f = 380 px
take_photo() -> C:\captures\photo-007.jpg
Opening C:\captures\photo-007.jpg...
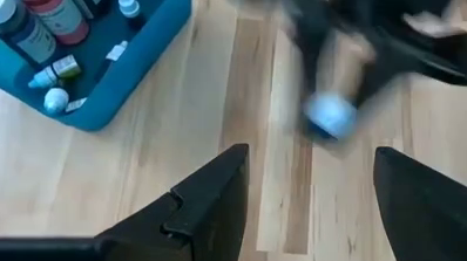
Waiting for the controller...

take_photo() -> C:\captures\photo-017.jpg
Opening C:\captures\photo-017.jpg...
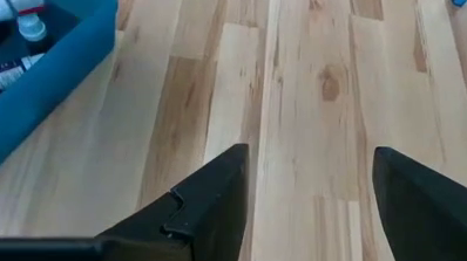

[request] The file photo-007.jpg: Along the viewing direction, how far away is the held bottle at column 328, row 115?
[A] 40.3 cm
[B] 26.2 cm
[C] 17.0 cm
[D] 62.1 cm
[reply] [B] 26.2 cm
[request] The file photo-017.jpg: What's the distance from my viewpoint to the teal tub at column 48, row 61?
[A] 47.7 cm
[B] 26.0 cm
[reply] [B] 26.0 cm
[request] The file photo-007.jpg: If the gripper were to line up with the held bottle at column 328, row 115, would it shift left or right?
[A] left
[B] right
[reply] [B] right
